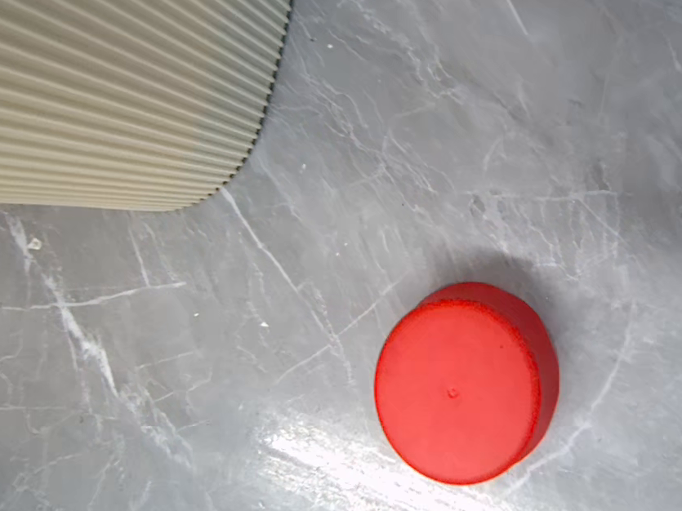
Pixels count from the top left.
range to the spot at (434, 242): 23.6 centimetres
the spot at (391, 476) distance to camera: 24.3 centimetres
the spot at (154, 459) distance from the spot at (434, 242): 17.0 centimetres
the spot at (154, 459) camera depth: 29.9 centimetres
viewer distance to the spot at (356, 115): 25.4 centimetres
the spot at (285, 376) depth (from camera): 26.7 centimetres
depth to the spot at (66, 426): 32.3 centimetres
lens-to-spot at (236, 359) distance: 27.9 centimetres
